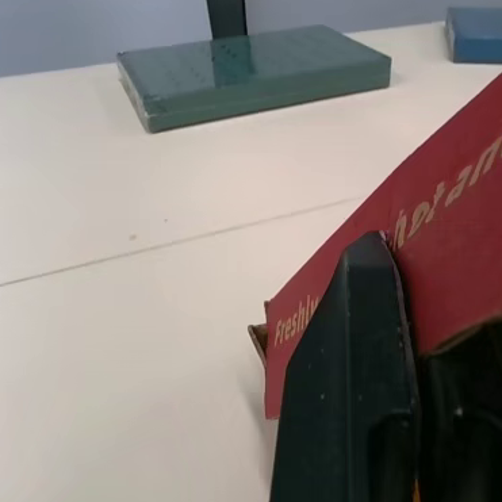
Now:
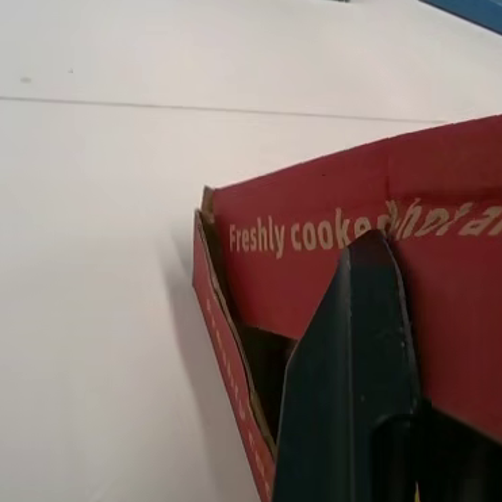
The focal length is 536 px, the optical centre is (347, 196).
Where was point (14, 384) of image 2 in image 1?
[161, 480]
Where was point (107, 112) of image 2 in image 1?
[200, 243]
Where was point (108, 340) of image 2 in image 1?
[231, 428]
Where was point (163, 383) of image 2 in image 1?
hidden
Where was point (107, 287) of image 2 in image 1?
[223, 384]
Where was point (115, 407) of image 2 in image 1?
[246, 484]
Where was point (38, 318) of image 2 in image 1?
[172, 422]
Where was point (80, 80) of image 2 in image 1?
[174, 224]
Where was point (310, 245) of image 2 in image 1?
hidden
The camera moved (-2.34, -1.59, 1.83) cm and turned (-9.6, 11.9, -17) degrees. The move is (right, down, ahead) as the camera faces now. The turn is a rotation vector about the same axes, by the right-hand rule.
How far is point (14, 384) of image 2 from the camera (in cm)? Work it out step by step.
Same point in image 1: (161, 480)
Lens distortion: too large to triangulate
Depth ≈ 15.2 cm
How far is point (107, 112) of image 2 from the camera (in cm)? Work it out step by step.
Same point in image 1: (200, 243)
Lens distortion: small
Without the rotation = (200, 243) rotated by (9.6, -11.9, 17) degrees = (77, 87)
Disparity in x = 77 - 107 = -30 px
Pixels from centre = 77 - 347 = -270 px
Depth = (focal length * move right - pixels from centre * move ahead) / disparity = (536 * (-2.34) - (-270) * 1.83) / (-30) = (-1254.24 - (-494.1)) / (-30) = -760.14 / (-30) = 25.3 cm
